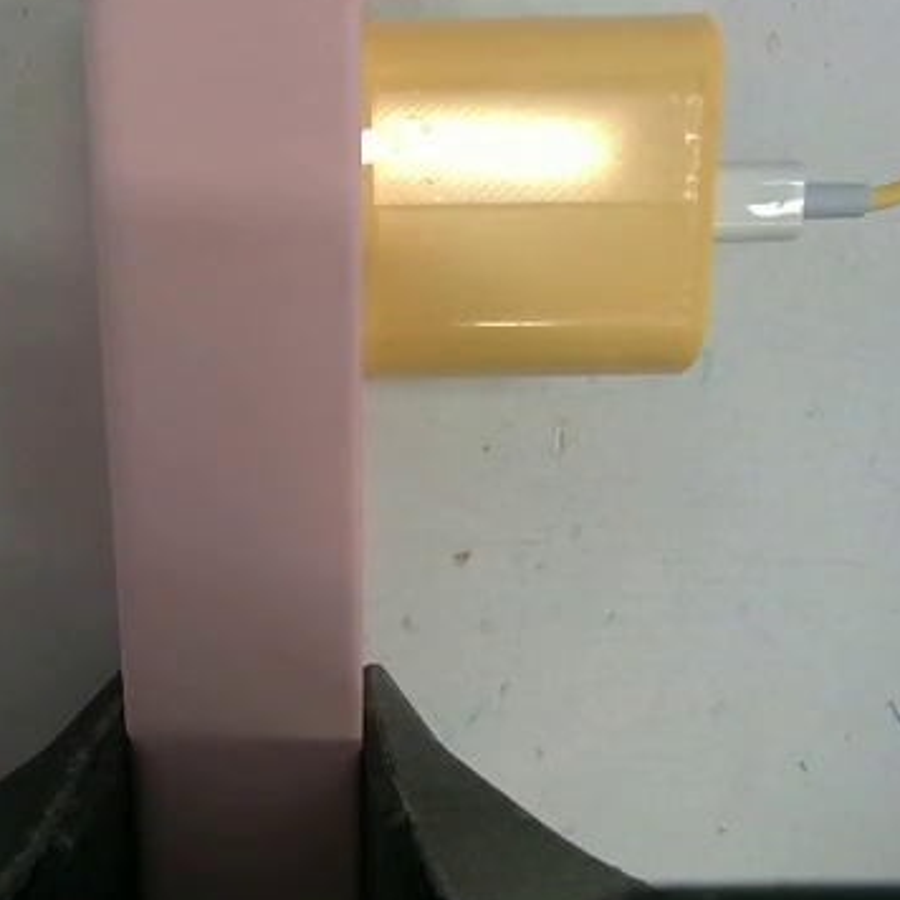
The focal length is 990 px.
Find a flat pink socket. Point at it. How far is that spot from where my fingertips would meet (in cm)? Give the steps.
Where the fingertips would meet: pixel (260, 679), depth ≈ 14.8 cm
Flat pink socket: pixel (223, 281), depth ≈ 9.8 cm
Ahead = object depth - fingertip depth = 9.8 - 14.8 = -5.0 cm
Right of the fingertips ≈ -0.1 cm
Down from the fingertips ≈ -4.8 cm
Straight-line distance = sqrt(ahead^2 + right^2 + down^2) = sqrt((-5.0)^2 + (-0.1)^2 + (-4.8)^2) = 6.9 cm
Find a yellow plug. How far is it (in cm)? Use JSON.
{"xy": [539, 193], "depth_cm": 11.5}
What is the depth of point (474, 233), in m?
0.116
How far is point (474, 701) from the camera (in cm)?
19.1
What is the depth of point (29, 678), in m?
0.143
